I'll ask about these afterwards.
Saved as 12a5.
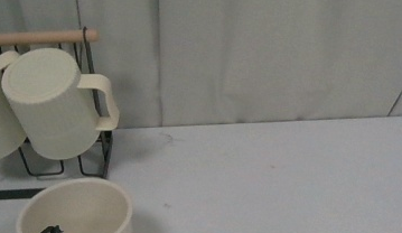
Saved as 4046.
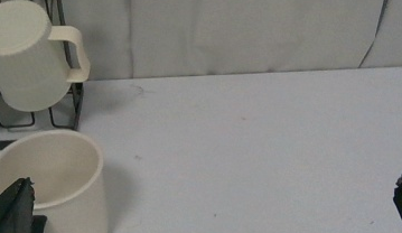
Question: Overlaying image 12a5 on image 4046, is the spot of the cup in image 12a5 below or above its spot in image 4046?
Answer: Below

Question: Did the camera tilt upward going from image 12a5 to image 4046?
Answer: No

